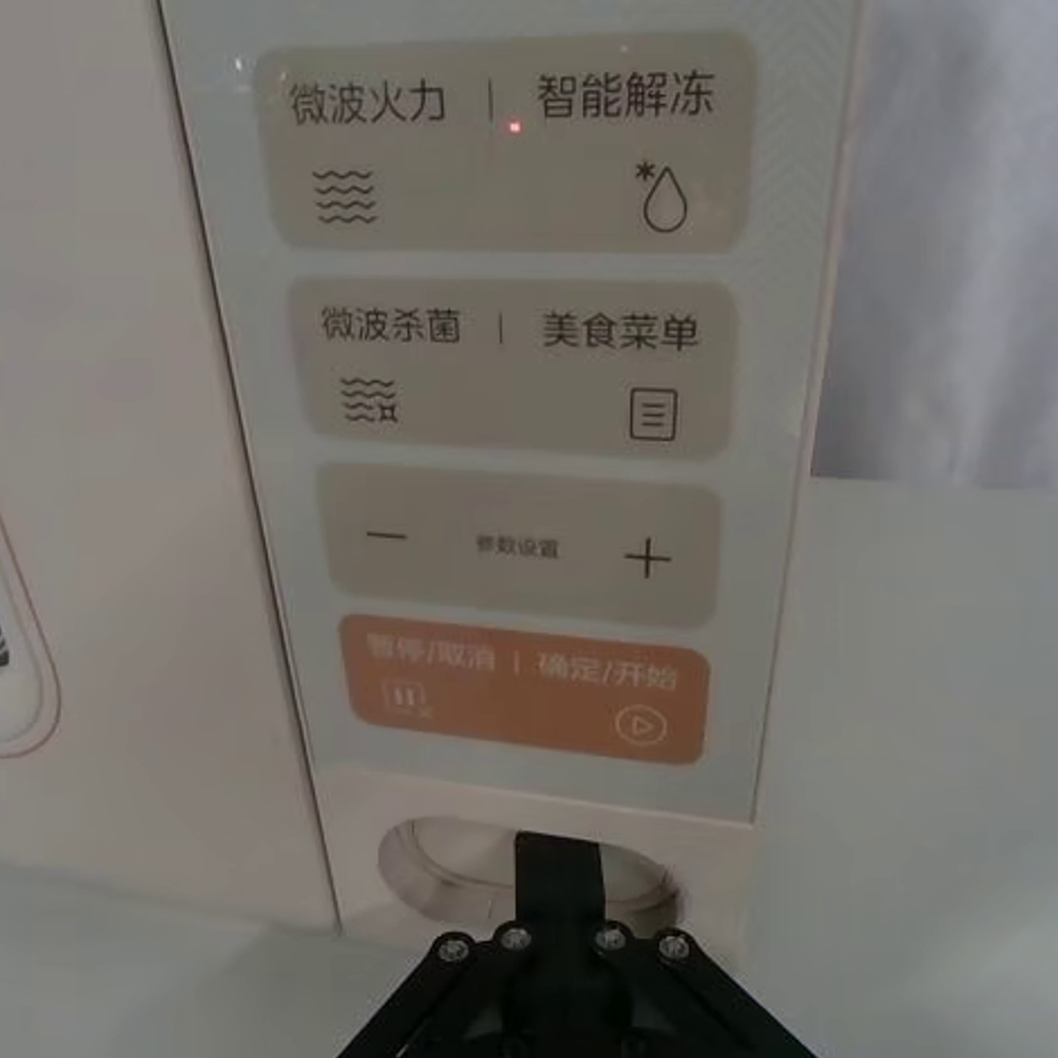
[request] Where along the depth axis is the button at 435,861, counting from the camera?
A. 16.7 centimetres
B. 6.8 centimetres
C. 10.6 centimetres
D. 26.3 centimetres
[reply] A. 16.7 centimetres
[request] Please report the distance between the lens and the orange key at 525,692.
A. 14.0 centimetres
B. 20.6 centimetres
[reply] A. 14.0 centimetres
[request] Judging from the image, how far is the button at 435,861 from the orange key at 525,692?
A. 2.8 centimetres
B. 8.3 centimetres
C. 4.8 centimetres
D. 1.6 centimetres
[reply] C. 4.8 centimetres
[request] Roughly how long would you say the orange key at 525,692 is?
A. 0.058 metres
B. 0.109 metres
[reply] A. 0.058 metres
